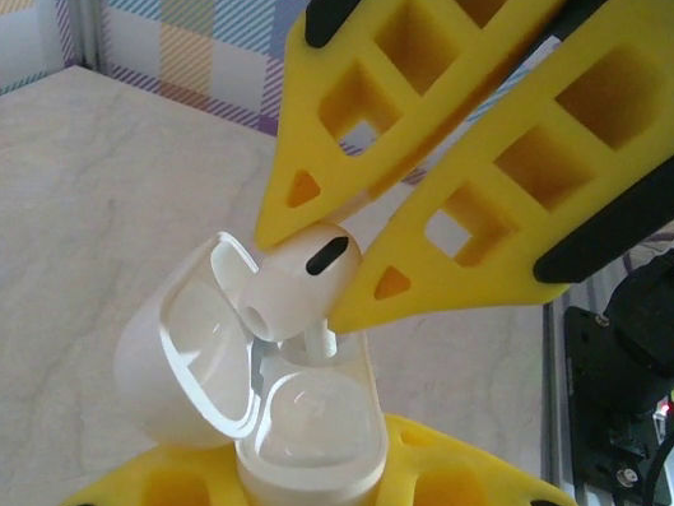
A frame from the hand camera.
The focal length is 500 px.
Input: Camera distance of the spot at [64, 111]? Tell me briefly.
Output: Depth: 624 mm.
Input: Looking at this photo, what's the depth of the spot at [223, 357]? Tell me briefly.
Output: Maybe 73 mm.
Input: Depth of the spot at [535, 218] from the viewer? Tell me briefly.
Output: The spot at [535, 218] sits about 69 mm away.
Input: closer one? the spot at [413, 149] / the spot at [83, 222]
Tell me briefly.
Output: The spot at [413, 149].
